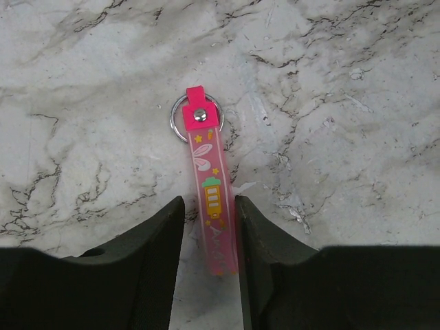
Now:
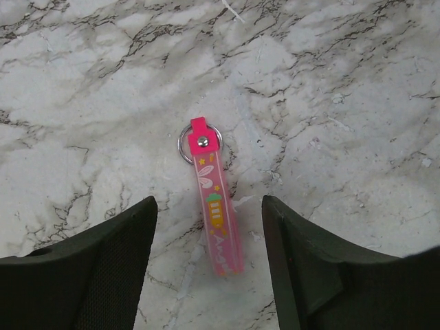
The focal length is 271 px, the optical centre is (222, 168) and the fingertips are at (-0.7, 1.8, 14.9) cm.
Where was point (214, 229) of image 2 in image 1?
[211, 219]
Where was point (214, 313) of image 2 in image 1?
[206, 320]
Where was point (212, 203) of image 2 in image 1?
[209, 189]
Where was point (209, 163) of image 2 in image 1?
[207, 141]
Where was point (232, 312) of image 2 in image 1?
[226, 318]
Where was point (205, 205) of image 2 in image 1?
[201, 191]
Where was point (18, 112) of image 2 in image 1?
out of view
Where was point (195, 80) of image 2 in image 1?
[193, 42]
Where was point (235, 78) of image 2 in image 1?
[241, 42]
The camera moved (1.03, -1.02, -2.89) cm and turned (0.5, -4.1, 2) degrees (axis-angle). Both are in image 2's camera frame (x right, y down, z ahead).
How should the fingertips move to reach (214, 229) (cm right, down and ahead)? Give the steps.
Match in image 1: (211, 219)
Lens distortion: small
Without the rotation = (211, 219) rotated by (-0.5, 4.1, -2) degrees = (232, 221)
Parallax in x = 232 - 214 = 18 px
Pixels from centre = 232 - 222 = 10 px
Depth = (focal length * move right - pixels from centre * move ahead) / parallax = (271 * 1.03 - 10 * (-2.89)) / 18 = (279.13 - (-28.9)) / 18 = 308.03 / 18 = 17.1 cm
Right of the camera = (x - centre x) * depth / focal length = (214 - 222) * 17.1 / 271 = -0.5 cm
Down from the camera = (y - centre y) * depth / focal length = (229 - 168) * 17.1 / 271 = 3.8 cm
From the fingertips = (right, down, depth) - fingertips = (-0.5, 3.8, 17.1) - (-0.7, 1.8, 14.9) = (0.2, 2.0, 2.2) cm
Between the fingers? no
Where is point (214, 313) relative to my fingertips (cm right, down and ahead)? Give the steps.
Match in image 1: (206, 320)
Lens distortion: small
Without the rotation = (206, 320) rotated by (-0.5, 4.1, -2) degrees = (231, 323)
Parallax in x = 231 - 214 = 17 px
Pixels from centre = 231 - 222 = 9 px
Depth = (focal length * move right - pixels from centre * move ahead) / parallax = (271 * 1.03 - 9 * (-2.89)) / 17 = (279.13 - (-26.01)) / 17 = 305.14 / 17 = 17.9 cm
Right of the camera = (x - centre x) * depth / focal length = (214 - 222) * 17.9 / 271 = -0.5 cm
Down from the camera = (y - centre y) * depth / focal length = (313 - 168) * 17.9 / 271 = 9.6 cm
From the fingertips = (right, down, depth) - fingertips = (-0.5, 9.6, 17.9) - (-0.7, 1.8, 14.9) = (0.2, 7.8, 3.0) cm
Between the fingers? no
